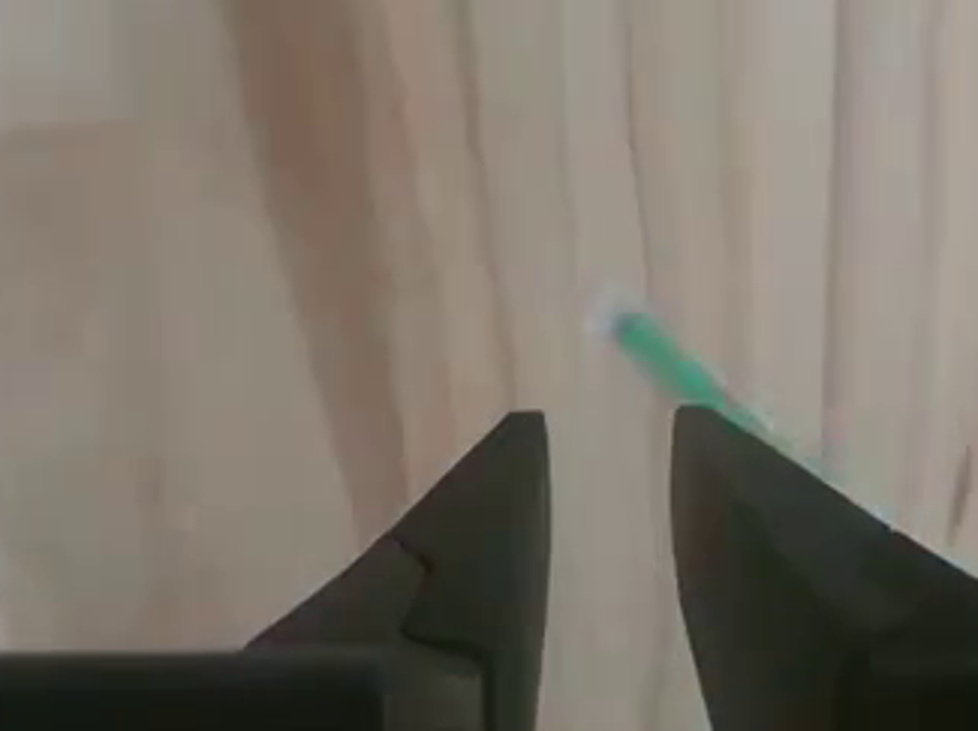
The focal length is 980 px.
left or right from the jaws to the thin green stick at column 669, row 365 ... right
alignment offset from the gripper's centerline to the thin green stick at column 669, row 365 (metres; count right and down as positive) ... (0.03, 0.05)
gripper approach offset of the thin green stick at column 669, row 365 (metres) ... 0.13
